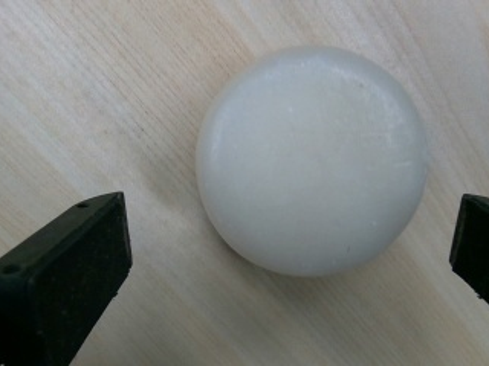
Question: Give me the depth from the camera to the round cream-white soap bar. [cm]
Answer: 9.0 centimeters

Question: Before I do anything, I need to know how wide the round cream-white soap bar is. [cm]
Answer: 6.6 centimeters

